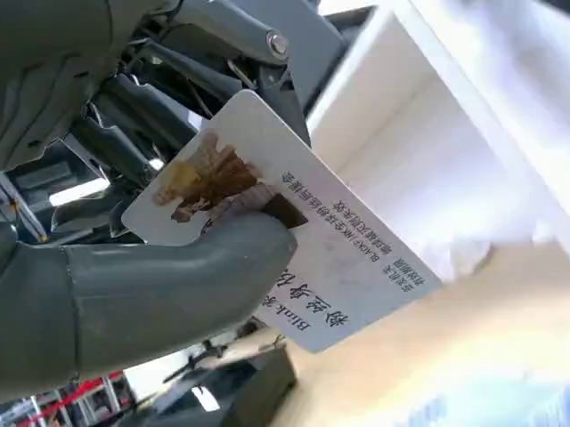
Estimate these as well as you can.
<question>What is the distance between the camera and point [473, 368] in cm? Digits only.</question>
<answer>22.4</answer>
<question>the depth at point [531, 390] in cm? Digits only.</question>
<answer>12.2</answer>
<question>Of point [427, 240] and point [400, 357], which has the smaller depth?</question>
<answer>point [400, 357]</answer>
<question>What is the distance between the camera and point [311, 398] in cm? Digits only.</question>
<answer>32.1</answer>
